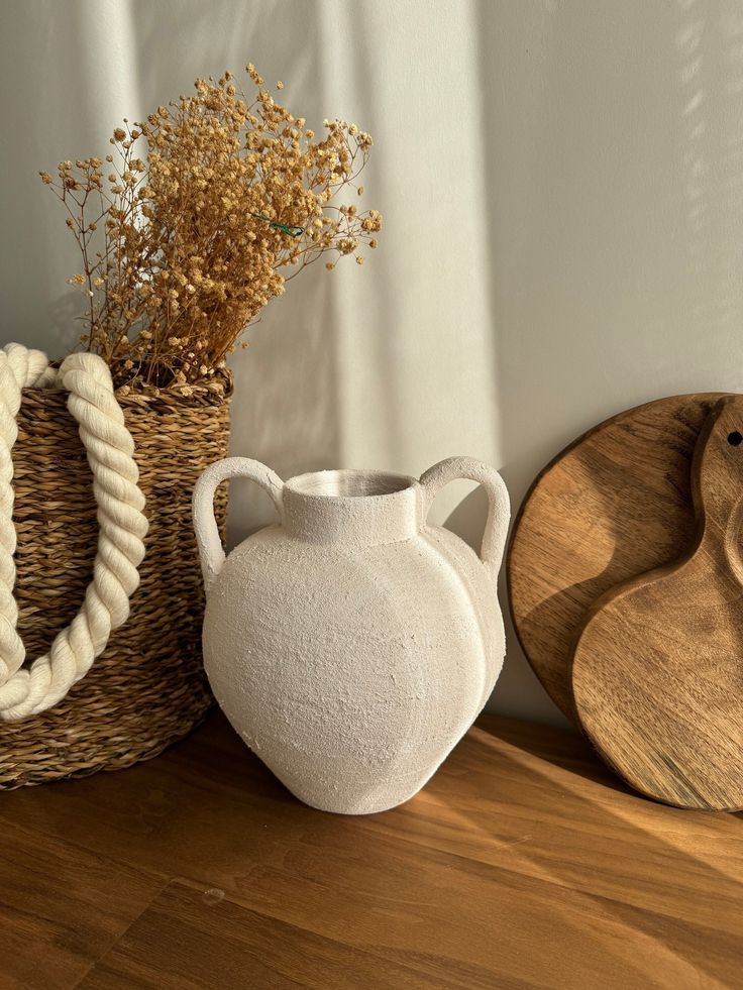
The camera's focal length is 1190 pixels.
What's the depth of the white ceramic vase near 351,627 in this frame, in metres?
about 0.730 metres
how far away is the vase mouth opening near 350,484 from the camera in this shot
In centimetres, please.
about 84.3 centimetres
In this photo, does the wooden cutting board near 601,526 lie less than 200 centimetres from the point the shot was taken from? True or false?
true
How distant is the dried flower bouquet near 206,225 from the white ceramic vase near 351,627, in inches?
about 11.3 inches
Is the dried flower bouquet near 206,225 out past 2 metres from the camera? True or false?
false
